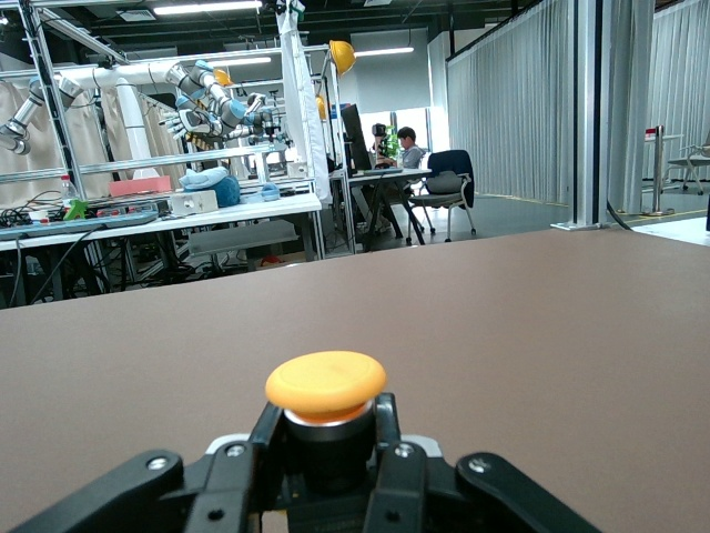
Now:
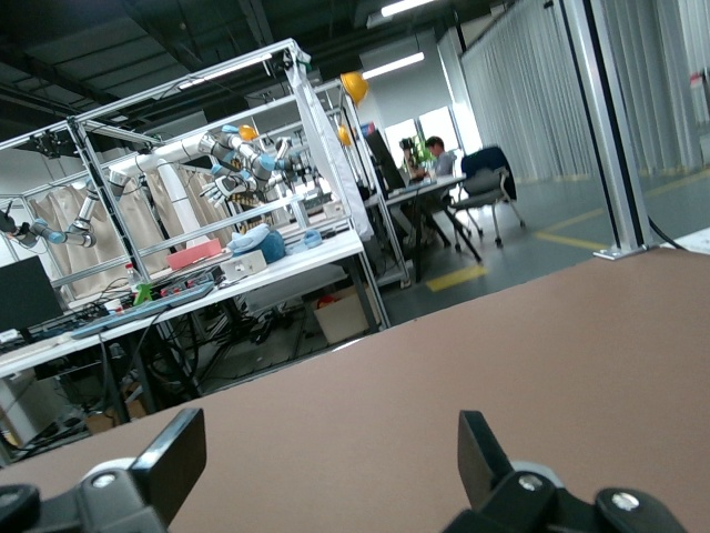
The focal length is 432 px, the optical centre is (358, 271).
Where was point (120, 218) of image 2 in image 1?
[64, 125]
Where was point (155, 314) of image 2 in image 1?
[86, 231]
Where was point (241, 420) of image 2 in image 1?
[174, 306]
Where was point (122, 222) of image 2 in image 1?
[66, 131]
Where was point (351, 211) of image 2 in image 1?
[314, 175]
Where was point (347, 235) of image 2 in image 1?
[306, 197]
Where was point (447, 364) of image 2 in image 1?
[399, 283]
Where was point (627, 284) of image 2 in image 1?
[578, 247]
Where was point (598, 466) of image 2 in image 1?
[540, 357]
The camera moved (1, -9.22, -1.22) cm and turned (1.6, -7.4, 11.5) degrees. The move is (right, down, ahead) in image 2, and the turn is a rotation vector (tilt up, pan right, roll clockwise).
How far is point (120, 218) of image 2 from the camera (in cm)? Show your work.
Same point in image 1: (64, 125)
Lens distortion: small
Without the rotation = (64, 125) rotated by (-1.6, 7.4, -11.5) degrees = (121, 200)
Shift in y = 200 - 218 = -18 px
Pixels from centre = 200 - 271 = -71 px
Depth = (focal length * move down - pixels from centre * move ahead) / shift = (432 * (-9.22) - (-71) * (-1.22)) / (-18) = (-3983.04 - 86.62) / (-18) = -4069.66 / (-18) = 226.1 cm
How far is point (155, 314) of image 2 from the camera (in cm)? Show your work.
Same point in image 1: (86, 231)
Lens distortion: small
Without the rotation = (86, 231) rotated by (-1.6, 7.4, -11.5) degrees = (157, 291)
Shift in y = 291 - 314 = -23 px
Pixels from centre = 291 - 271 = 20 px
Depth = (focal length * move down - pixels from centre * move ahead) / shift = (432 * (-9.22) - 20 * (-1.22)) / (-23) = (-3983.04 - (-24.4)) / (-23) = -3958.64 / (-23) = 172.1 cm
